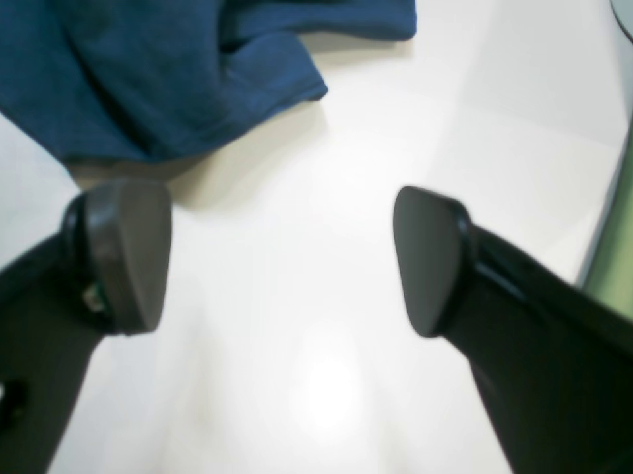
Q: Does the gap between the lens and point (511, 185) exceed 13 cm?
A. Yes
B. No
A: A
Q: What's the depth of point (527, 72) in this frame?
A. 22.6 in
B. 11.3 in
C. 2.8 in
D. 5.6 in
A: B
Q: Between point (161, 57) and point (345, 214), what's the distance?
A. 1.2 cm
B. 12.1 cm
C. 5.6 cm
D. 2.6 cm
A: B
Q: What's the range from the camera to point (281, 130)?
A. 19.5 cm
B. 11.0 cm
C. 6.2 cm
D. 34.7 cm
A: A
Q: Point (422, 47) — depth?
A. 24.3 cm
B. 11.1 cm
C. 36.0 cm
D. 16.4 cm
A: A
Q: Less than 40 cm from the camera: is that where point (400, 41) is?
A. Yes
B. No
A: A
